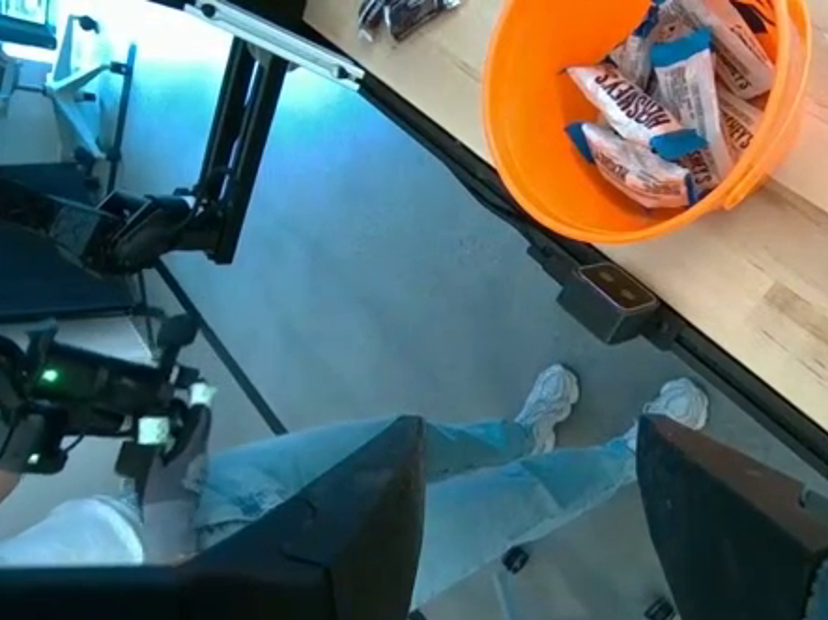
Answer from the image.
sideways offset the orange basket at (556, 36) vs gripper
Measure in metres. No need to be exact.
0.03 m to the right
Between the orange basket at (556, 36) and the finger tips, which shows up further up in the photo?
the orange basket at (556, 36)
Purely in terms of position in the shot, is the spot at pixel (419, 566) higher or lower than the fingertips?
lower
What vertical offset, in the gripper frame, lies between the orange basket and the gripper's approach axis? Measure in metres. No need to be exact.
0.09 m up
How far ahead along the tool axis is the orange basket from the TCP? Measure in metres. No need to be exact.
0.26 m
